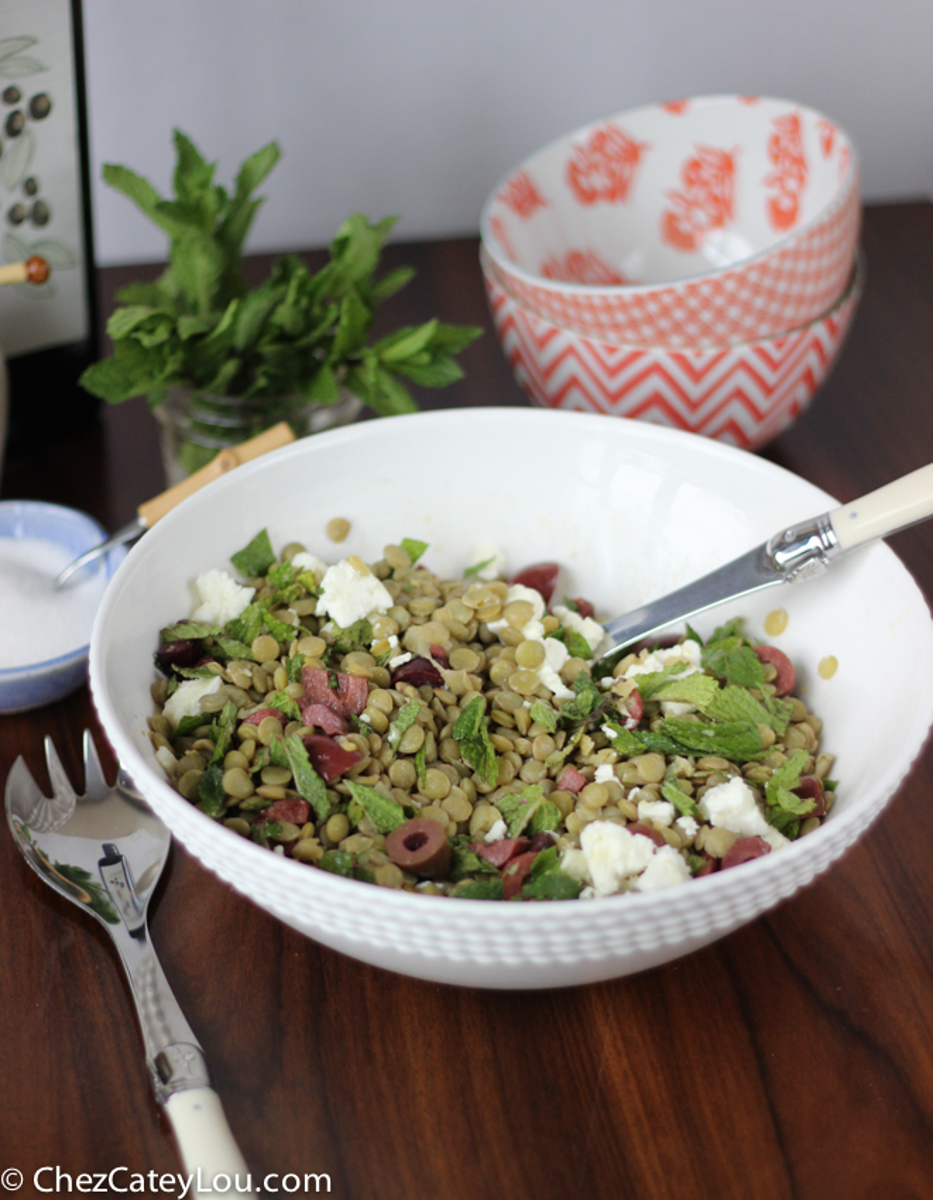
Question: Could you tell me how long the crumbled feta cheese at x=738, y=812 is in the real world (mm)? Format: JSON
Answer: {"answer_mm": 29}

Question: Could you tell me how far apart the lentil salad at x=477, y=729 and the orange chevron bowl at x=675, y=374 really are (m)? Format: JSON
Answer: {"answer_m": 0.17}

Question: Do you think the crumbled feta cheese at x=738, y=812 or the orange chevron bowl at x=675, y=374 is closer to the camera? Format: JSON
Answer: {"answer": "crumbled feta cheese"}

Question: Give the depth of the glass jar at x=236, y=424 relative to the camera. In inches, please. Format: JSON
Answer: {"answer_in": 24}

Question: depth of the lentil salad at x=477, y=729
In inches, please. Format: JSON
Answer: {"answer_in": 20}

